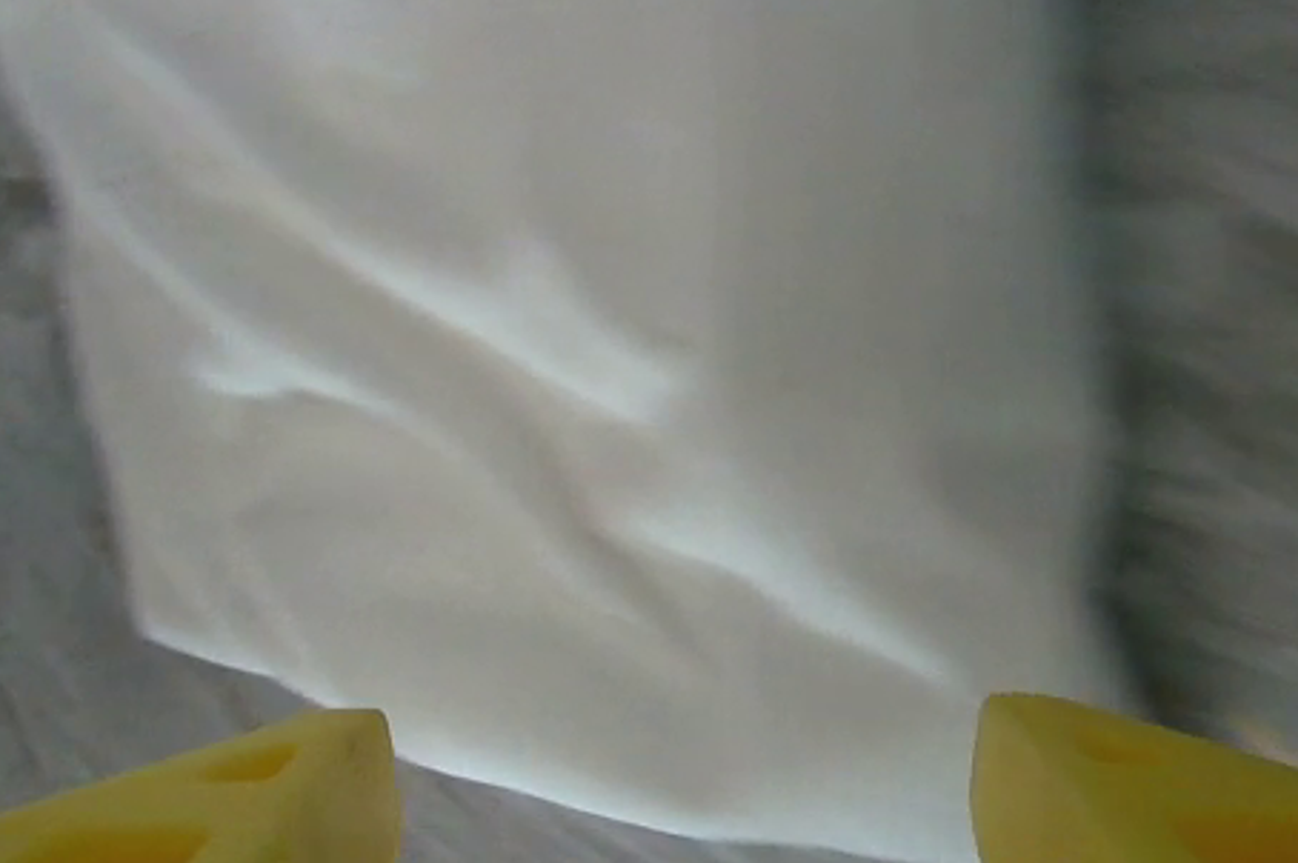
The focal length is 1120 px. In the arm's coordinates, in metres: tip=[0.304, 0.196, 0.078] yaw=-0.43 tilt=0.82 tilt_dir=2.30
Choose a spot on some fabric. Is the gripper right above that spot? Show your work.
Fabric: at (527, 47)
Going straight down, the gripper lands at: (1020, 568)
Error right in the image ≈ -0.078 m
Error up in the image ≈ 0.068 m
Image right, in the arm's axes = (cos(yaw), sin(yaw)) = (cos(-0.43), sin(-0.43)) = (0.909, -0.417)
Image up, in the arm's axes = (-sin(yaw), cos(yaw)) = (0.417, 0.909)
Move = error right * image right + error up * image up = -0.078 * (0.909, -0.417) + 0.068 * (0.417, 0.909) = (-0.043, 0.094) m
New position = tip + move = (0.304, 0.196) + (-0.043, 0.094) = (0.261, 0.290) m
Distance to move = sqrt((-0.043)^2 + 0.094^2) = 0.103 m
Lined up (within 0.02 m)? 0.103 >= 0.02, so no
